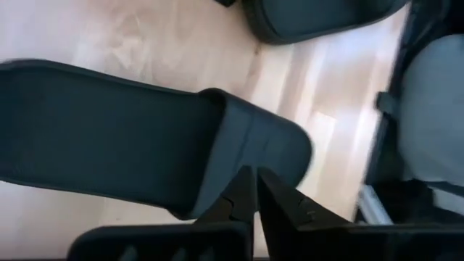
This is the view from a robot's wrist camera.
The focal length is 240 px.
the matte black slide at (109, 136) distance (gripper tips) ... 121 mm
